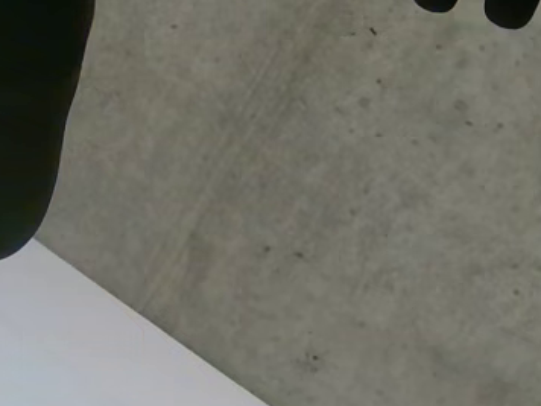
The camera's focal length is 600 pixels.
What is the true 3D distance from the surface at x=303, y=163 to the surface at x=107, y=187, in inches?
9.8 in
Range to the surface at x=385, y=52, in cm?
65.2 cm
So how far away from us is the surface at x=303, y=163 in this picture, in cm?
68.2 cm
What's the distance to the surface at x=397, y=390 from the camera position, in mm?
652 mm
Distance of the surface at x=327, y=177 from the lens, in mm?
674 mm
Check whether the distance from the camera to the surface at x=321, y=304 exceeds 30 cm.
yes
